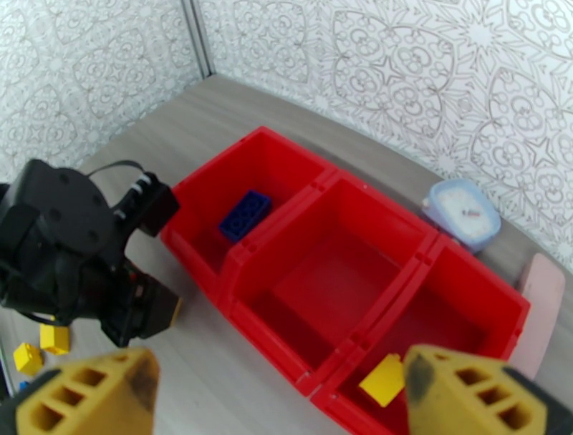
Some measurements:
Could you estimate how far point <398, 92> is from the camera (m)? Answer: 0.378
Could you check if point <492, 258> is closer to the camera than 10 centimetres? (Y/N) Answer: N
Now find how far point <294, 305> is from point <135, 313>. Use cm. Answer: 15.7
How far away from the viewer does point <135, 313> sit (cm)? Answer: 21.3
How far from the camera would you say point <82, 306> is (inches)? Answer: 7.3
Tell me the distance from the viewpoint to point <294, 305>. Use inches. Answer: 11.7
